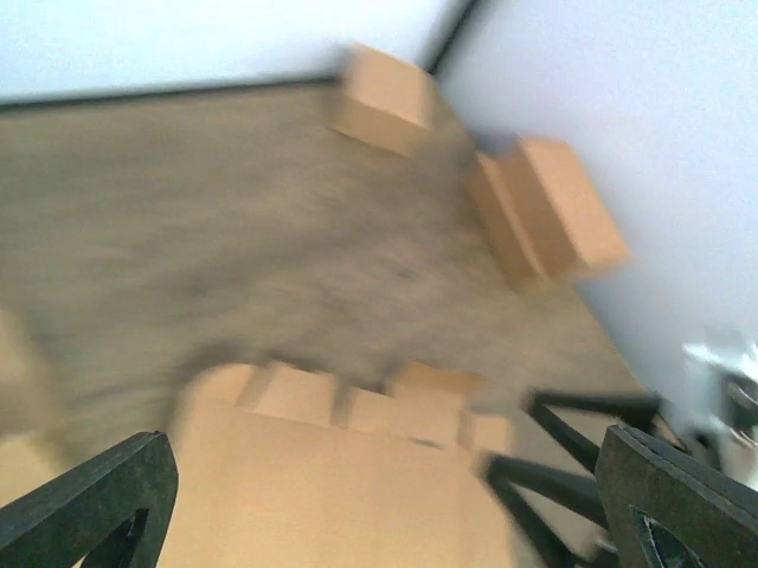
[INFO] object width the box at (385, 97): 12.2 cm
